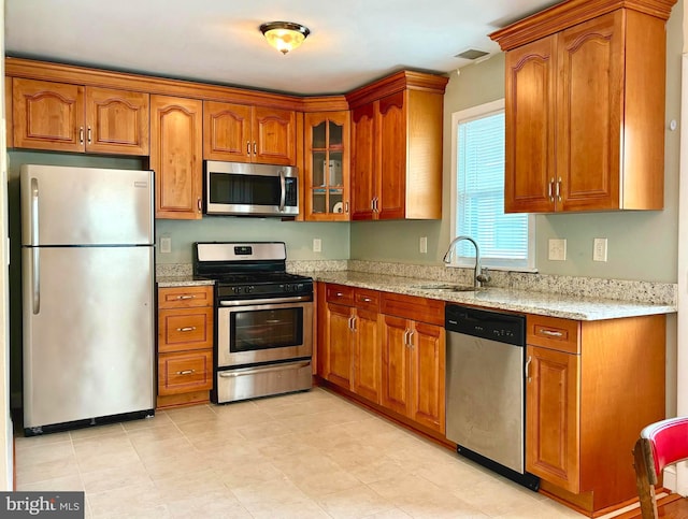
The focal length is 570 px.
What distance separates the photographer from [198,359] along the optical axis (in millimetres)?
4109

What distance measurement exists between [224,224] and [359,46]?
6.24 ft

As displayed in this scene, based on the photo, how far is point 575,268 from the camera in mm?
3166

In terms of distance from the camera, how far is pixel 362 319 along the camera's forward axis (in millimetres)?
4012

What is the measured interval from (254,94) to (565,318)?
3.04m

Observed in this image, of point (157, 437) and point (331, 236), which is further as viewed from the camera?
point (331, 236)

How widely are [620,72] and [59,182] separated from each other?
3.14 metres

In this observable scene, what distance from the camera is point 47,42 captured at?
3.47m

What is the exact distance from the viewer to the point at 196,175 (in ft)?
14.1

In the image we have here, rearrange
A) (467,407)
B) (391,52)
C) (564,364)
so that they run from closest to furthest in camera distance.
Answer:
(564,364) < (467,407) < (391,52)

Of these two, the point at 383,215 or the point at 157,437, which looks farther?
the point at 383,215

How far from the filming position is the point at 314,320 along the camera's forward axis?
4555 mm

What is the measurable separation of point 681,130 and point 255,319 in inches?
116

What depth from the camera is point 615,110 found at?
261 centimetres

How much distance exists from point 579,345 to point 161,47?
2.97 m

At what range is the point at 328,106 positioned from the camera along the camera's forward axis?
15.5 ft

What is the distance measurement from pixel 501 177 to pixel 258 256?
2123 millimetres

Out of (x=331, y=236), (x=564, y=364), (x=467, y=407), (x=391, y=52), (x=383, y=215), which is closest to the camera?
(x=564, y=364)

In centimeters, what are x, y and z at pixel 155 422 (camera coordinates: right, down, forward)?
(-125, 108, 378)

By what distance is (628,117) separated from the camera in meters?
2.60

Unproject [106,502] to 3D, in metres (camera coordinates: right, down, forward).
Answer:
(-1.09, 1.12, 2.64)

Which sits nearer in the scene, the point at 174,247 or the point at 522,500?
the point at 522,500

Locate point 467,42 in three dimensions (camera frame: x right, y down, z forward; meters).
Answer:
(0.74, -1.31, 3.46)
